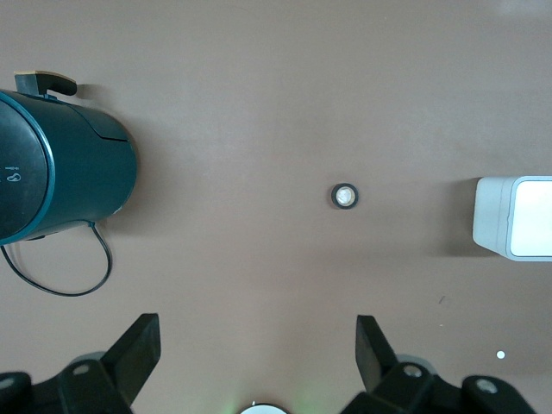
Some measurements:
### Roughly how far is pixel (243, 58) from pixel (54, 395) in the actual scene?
They're about 26.0 in apart.

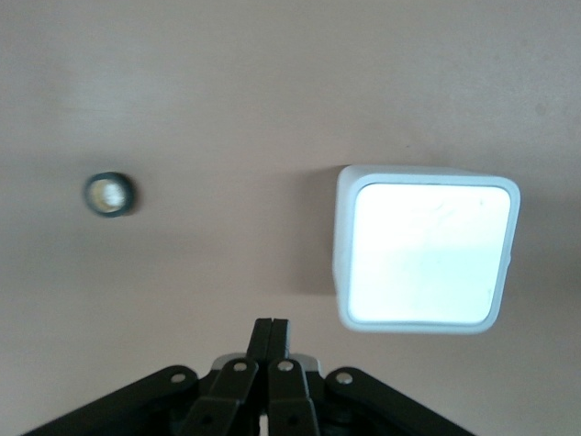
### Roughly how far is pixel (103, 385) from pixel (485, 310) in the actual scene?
They're about 19.7 in apart.

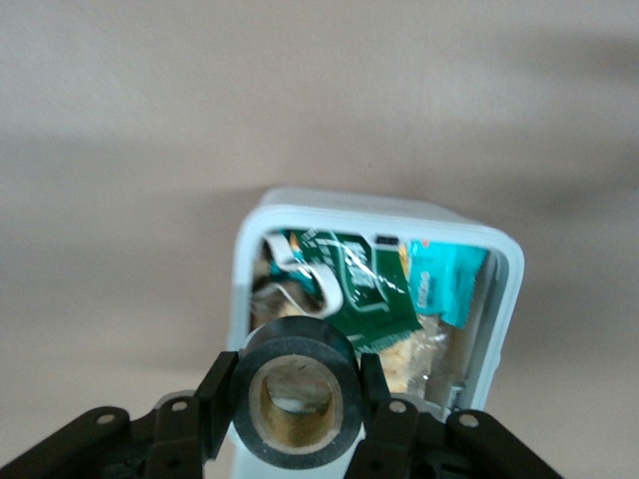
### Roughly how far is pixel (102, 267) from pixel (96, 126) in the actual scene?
They're about 4.3 in apart.

